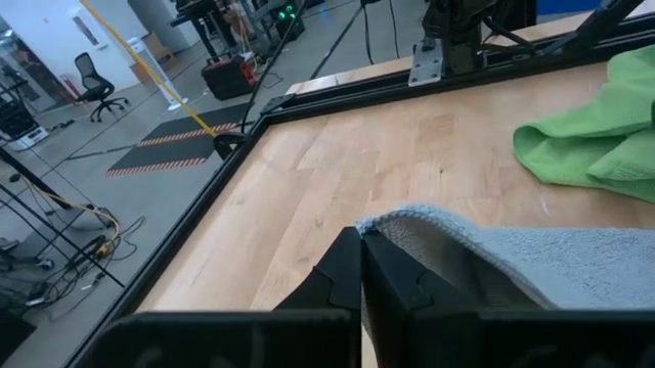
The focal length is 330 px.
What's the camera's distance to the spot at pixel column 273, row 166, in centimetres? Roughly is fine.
Its depth is about 53 cm.
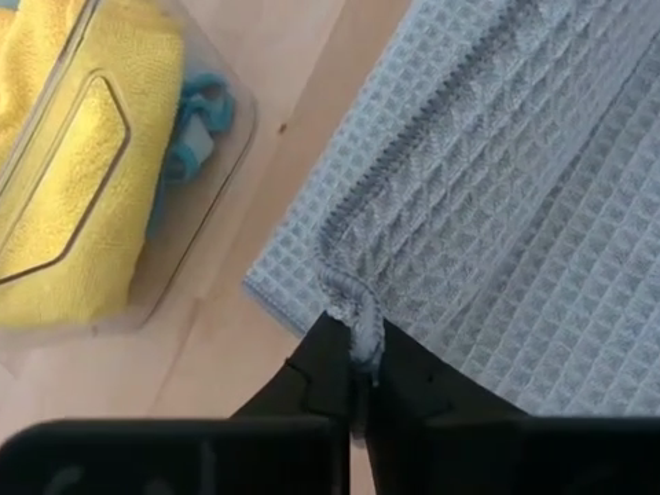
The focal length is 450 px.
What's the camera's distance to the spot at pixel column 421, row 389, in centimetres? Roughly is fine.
Its depth is about 7 cm.
